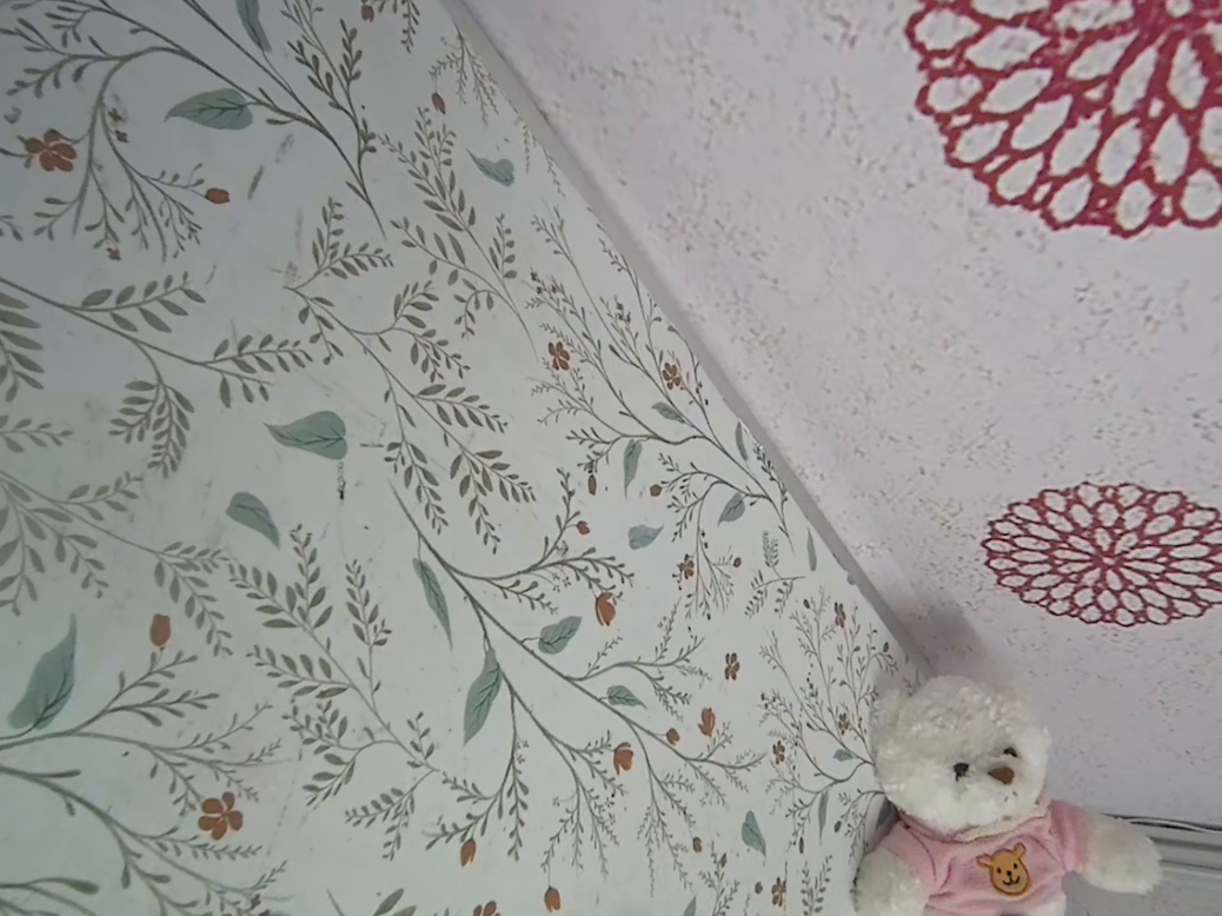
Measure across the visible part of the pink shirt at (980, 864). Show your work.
True size: about 13.4 cm
Edge pixels: (913, 871), (1084, 854)
Apparent size = sqrt((1084 - 913)^2 + (871 - 854)^2) = 172 px
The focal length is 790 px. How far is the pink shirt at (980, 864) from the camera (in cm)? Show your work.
Depth = focal length * true size / apparent size = 790 * 13.4 / 172 = 61.5 cm
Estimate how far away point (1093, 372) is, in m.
0.470
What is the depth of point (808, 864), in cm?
54.0
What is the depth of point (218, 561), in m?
0.289
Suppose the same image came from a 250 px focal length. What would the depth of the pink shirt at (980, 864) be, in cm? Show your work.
Depth = focal length * true size / apparent size = 250 * 13.4 / 172 = 19.5 cm
